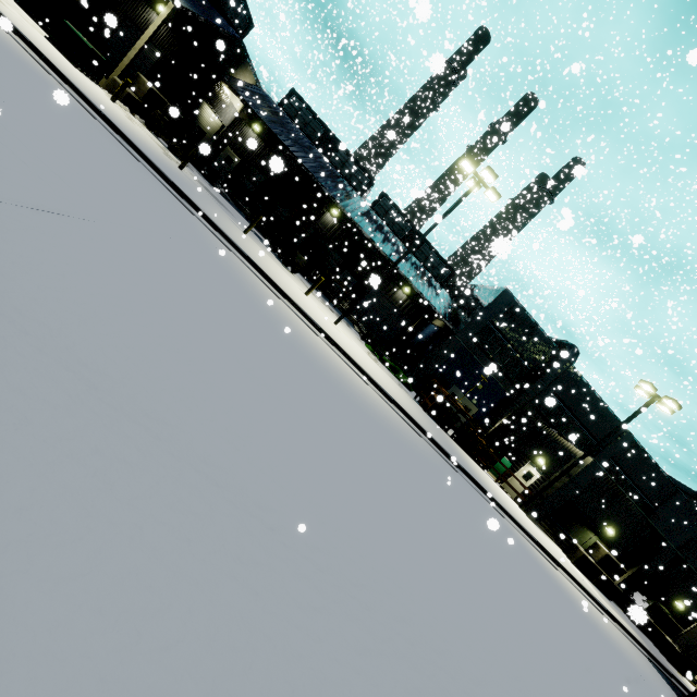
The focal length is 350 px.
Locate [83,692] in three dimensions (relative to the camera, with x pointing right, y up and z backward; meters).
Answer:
(-1.14, -1.48, -1.50)

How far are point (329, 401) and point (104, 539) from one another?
5736 mm

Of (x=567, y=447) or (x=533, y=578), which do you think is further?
(x=567, y=447)

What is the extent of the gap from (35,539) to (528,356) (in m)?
29.5

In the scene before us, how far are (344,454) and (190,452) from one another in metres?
3.30

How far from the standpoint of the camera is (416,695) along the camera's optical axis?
302cm

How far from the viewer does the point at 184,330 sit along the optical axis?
189 inches

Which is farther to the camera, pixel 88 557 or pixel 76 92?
pixel 76 92

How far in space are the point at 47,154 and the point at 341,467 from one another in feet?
23.1

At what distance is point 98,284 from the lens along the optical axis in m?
3.98

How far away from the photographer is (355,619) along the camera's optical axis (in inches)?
124

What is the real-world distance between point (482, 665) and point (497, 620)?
1.78 m

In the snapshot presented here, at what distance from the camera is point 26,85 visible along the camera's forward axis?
786 cm

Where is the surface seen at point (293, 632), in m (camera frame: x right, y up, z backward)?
(-0.40, -2.07, -2.54)

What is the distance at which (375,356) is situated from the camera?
2330 centimetres

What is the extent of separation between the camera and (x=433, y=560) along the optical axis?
18.2 feet

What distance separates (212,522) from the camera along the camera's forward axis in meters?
2.71

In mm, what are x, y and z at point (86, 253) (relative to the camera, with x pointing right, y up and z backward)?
(-3229, 1175, -4297)

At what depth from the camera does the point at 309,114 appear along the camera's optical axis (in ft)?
105

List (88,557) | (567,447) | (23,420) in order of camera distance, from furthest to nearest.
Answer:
(567,447), (23,420), (88,557)

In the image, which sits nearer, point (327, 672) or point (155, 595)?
point (155, 595)

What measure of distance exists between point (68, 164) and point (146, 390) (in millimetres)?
5523

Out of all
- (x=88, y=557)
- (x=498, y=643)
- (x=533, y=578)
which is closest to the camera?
(x=88, y=557)
